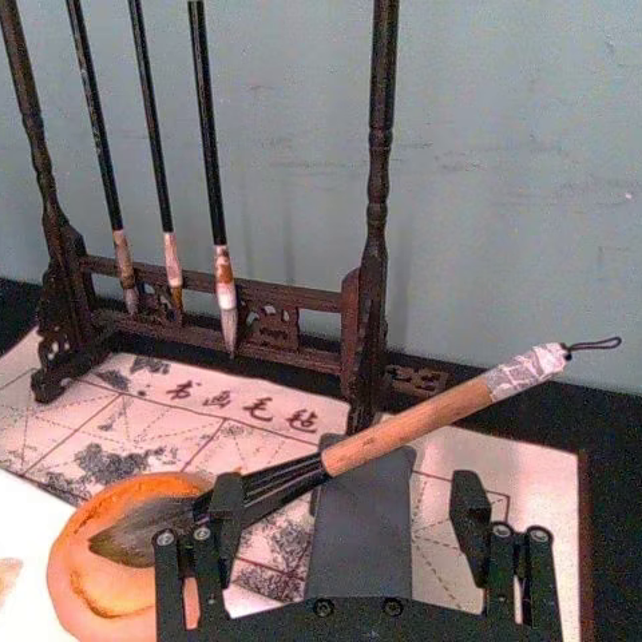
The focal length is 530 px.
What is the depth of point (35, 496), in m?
0.327
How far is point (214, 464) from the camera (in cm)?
35.5
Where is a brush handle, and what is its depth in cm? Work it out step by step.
Location: (535, 367)
Edge pixels: (325, 467), (566, 351)
Apparent size = √((566 − 325)² + (467 − 351)²) = 267 px
Real size ≈ 11.5 cm
Depth = focal length × real size ÷ apparent size = 530 × 11.5 ÷ 267 = 22.8 cm
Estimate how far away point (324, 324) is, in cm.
50.5
